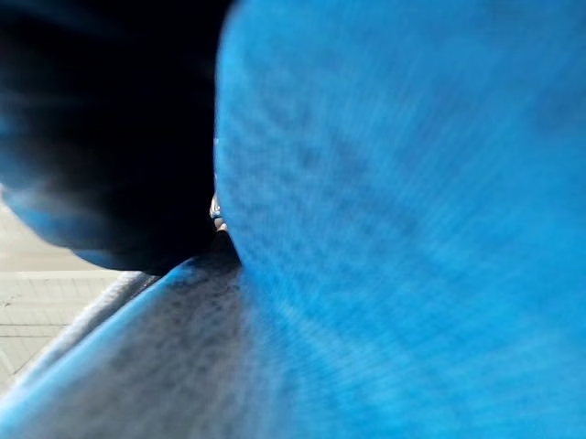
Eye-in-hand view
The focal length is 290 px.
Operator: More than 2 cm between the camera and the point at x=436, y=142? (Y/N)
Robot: Y
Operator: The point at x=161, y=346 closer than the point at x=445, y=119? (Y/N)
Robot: N
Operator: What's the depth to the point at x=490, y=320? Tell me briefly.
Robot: 3.4 cm from the camera.
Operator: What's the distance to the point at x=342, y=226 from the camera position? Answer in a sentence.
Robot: I'd say 6.6 cm.
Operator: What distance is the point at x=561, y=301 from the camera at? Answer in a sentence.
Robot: The camera is 2.8 cm from the point at x=561, y=301.
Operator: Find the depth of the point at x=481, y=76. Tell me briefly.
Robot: Approximately 2.9 cm.
